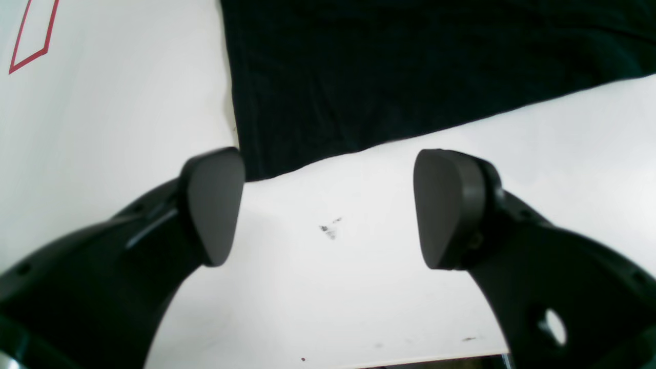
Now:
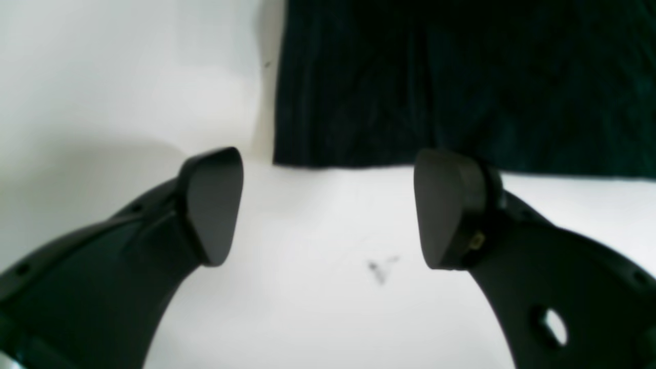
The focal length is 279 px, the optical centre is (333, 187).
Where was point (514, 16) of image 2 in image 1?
[377, 40]
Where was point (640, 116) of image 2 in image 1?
[503, 63]
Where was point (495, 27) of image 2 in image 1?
[365, 53]
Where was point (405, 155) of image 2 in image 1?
[321, 151]
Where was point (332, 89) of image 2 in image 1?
[270, 128]
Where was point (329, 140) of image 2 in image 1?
[274, 157]
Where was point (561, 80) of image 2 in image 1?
[424, 65]
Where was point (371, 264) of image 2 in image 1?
[323, 227]
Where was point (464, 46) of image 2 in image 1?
[347, 72]
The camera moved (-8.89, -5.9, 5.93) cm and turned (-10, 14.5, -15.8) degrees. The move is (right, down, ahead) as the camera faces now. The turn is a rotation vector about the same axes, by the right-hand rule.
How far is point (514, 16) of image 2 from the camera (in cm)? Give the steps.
In image 1: (377, 40)
Lens distortion: small
With the camera's turn undone = (377, 40) rotated by (10, -14.5, 15.8) degrees = (356, -13)
Disparity in x = 356 - 514 = -158 px
Pixels from centre = 356 - 333 = 23 px
Depth = (focal length * move right - pixels from centre * move ahead) / disparity = (279 * (-8.89) - 23 * 5.93) / (-158) = (-2480.31 - 136.39) / (-158) = -2616.7 / (-158) = 16.6 cm
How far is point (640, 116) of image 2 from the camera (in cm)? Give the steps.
In image 1: (503, 63)
Lens distortion: too large to triangulate
Depth by eye: about 17.1 cm
